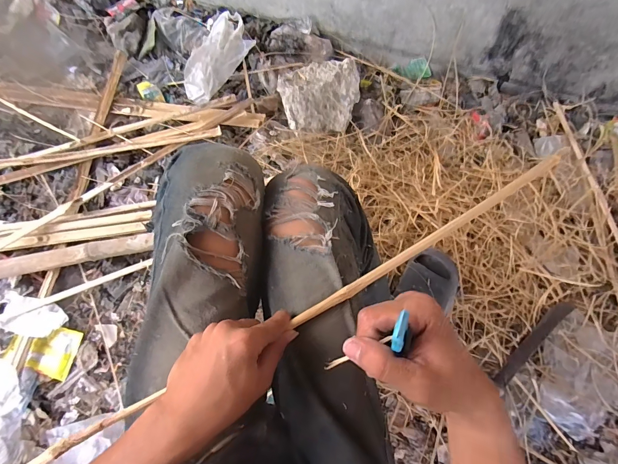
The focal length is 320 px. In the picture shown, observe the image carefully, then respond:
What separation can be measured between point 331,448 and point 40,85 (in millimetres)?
1225

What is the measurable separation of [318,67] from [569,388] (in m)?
0.969

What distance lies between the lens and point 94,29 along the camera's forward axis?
1.001 m

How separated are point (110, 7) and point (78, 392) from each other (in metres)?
1.074

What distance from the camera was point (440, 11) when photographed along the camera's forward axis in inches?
32.79

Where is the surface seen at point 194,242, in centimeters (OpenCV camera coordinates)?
(-11.9, 1.1, 33.6)

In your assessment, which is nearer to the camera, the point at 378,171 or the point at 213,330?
the point at 213,330

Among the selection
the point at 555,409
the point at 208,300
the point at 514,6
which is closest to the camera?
the point at 208,300

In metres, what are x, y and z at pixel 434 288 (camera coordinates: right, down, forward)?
(0.274, 0.124, 0.711)

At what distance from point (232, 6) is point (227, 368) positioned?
1.047m

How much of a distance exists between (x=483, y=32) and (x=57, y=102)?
117.1 cm

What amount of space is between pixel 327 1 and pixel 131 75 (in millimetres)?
597

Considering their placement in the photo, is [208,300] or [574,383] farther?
[574,383]

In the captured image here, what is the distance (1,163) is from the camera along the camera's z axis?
81.5cm

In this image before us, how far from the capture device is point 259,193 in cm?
37.5

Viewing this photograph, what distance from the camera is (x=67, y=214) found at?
77.4 centimetres

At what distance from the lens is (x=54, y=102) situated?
35.90 inches

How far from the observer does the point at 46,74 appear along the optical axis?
97.6cm

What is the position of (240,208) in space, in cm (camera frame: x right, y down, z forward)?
(-7.5, -2.5, 35.6)

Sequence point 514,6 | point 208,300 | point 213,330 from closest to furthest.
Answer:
point 213,330 → point 208,300 → point 514,6

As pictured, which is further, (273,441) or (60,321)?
(60,321)

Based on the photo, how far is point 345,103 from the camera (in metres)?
0.883

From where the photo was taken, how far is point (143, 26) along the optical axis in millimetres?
1001
